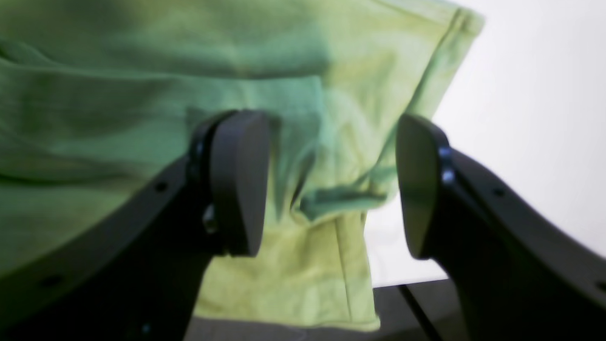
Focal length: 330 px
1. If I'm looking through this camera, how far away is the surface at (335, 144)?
Approximately 17.8 centimetres
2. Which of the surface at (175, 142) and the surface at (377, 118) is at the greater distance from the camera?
The surface at (377, 118)
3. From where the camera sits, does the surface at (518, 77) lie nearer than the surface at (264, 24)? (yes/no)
No
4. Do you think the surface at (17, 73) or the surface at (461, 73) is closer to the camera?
The surface at (17, 73)
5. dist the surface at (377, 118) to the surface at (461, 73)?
Approximately 6.1 centimetres
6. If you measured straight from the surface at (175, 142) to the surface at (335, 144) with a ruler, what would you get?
Approximately 7.8 centimetres
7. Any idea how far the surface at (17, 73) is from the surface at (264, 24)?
Approximately 9.5 centimetres
